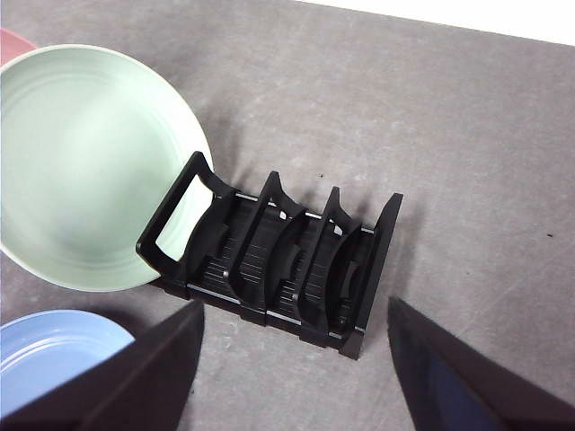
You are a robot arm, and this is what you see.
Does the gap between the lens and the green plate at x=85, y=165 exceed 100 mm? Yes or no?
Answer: Yes
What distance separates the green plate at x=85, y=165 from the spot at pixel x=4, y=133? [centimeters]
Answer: roughly 6.3 cm
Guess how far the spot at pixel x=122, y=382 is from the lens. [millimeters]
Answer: Around 78 mm.
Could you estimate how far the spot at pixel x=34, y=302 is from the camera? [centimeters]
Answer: The camera is 38.2 cm from the spot at pixel x=34, y=302.
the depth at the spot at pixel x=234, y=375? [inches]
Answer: Close to 13.2 in.
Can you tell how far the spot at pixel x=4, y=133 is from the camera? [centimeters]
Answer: Around 29.5 cm.
